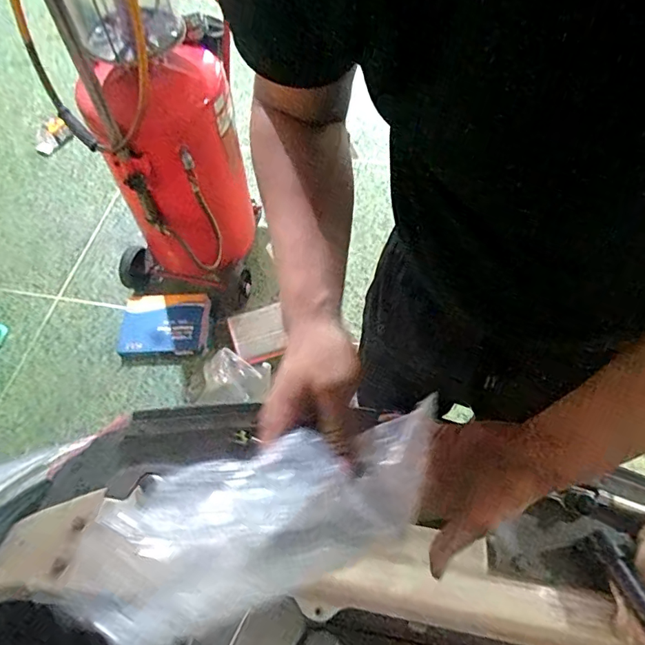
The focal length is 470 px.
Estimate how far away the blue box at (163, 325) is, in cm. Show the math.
Edge pixels: (120, 326), (209, 323)
Real size ≈ 29.6 cm
Size in pixels = √((209 - 120)² + (326 - 323)²) = 89 px
Depth = focal length · real size / size in pixels = 470 · 29.6 / 89 = 156.3 cm
